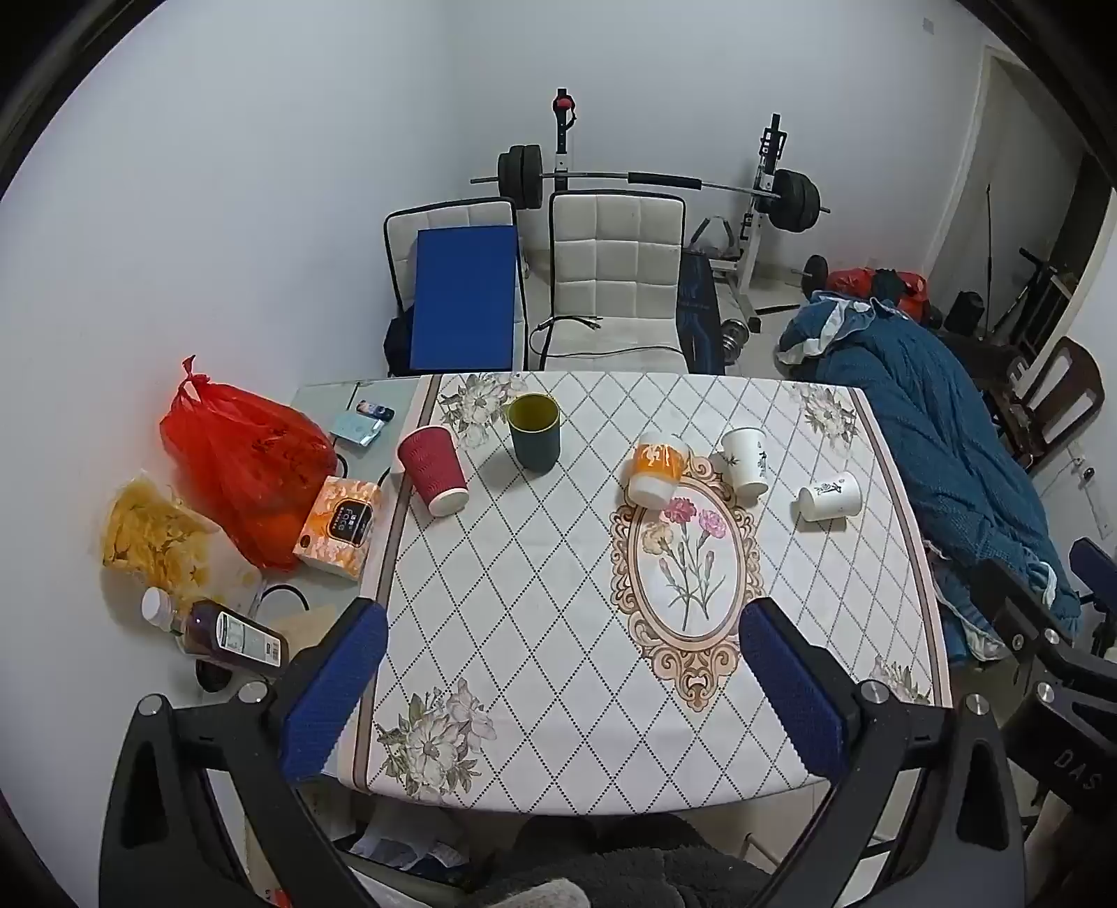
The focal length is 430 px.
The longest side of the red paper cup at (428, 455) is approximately 5.0 in.
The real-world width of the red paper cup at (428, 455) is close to 2.8 in.
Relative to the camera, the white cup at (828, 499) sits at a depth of 20.8 in.
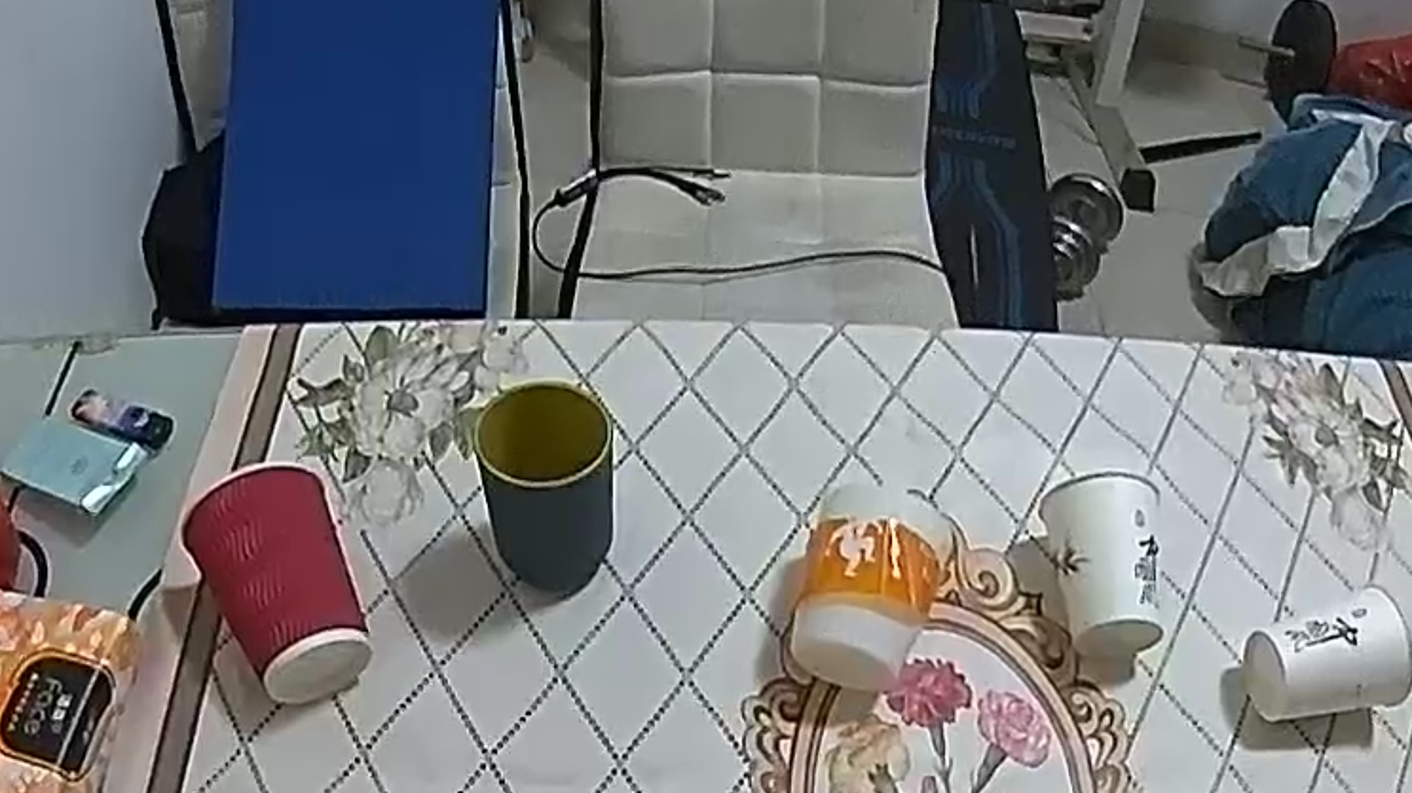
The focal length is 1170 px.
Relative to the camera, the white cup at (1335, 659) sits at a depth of 21.3 in.
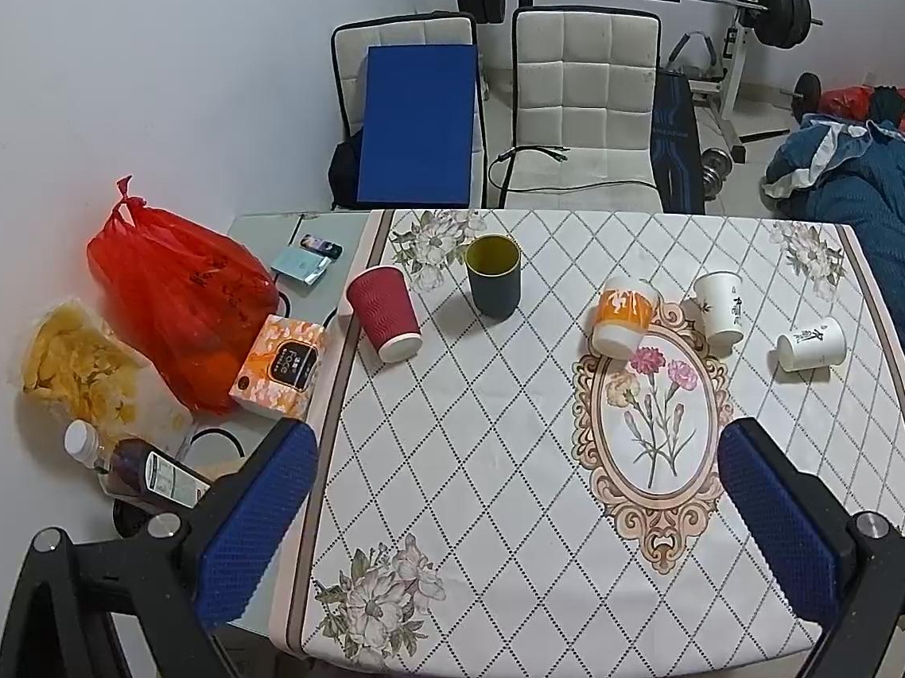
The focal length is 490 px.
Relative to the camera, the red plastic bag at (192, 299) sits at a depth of 20.8 in.
